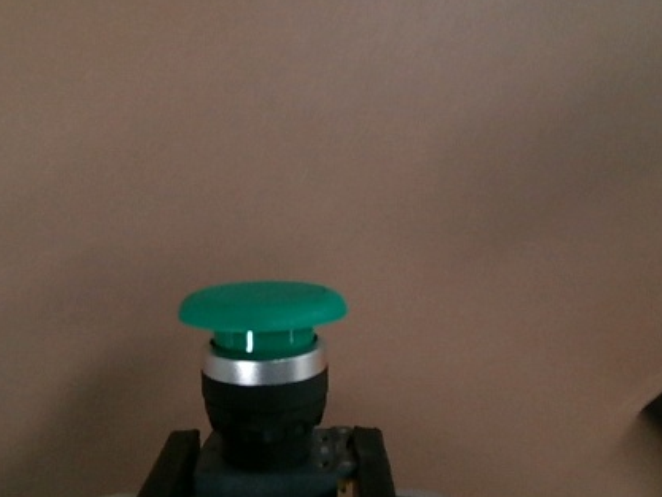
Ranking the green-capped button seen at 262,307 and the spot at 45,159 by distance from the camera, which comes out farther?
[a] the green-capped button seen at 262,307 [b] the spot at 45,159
b
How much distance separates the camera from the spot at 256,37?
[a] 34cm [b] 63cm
a
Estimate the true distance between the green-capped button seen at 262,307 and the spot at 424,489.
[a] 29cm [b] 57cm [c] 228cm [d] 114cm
a
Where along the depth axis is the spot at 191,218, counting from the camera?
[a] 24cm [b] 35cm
b
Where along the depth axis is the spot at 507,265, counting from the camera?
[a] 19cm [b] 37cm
b
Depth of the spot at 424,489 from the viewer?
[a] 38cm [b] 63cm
a
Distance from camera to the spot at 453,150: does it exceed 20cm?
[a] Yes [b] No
a
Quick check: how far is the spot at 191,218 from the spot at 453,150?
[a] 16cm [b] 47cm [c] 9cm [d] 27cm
a
